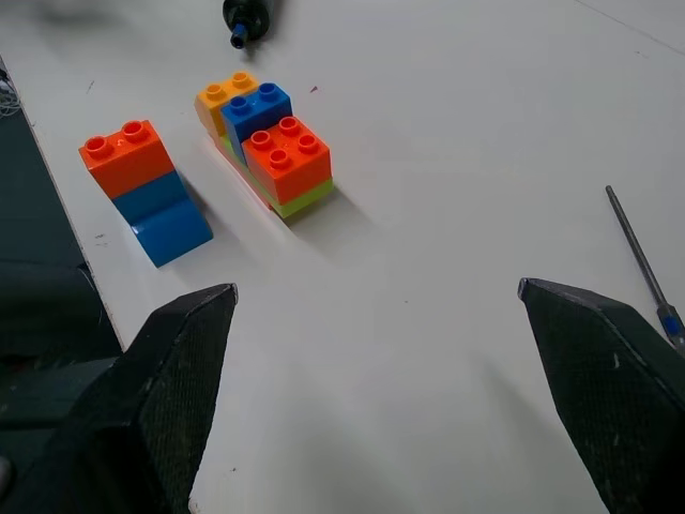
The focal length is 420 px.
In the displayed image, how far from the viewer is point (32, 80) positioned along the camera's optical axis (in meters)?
0.292

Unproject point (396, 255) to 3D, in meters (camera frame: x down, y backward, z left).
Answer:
(-0.001, -0.207, -0.029)

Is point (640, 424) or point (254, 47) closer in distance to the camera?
point (640, 424)

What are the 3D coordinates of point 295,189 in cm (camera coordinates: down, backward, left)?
(-3.2, -20.3, 2.0)

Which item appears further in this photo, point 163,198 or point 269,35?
point 269,35

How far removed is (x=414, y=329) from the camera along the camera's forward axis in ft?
0.610

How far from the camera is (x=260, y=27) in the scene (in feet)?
0.980

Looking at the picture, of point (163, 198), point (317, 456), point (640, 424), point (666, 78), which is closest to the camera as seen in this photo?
point (640, 424)

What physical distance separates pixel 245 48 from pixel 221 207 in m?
0.144

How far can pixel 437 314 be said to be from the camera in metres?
0.190

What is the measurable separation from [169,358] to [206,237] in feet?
0.512

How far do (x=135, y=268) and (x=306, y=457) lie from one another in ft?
0.411

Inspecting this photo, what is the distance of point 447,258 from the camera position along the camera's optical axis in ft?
0.675

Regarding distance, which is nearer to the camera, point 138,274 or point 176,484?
point 176,484

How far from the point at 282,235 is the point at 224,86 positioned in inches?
3.39

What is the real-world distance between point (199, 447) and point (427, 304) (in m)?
0.135

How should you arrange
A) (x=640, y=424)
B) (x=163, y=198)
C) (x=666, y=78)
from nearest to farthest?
(x=640, y=424), (x=163, y=198), (x=666, y=78)

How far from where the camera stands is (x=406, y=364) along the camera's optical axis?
0.578 ft

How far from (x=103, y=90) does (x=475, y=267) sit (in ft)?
0.874

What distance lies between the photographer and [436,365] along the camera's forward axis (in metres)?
0.176

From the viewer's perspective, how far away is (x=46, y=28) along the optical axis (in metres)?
0.326

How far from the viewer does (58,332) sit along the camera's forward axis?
0.415m

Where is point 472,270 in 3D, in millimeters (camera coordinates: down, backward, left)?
(7, -202, -64)
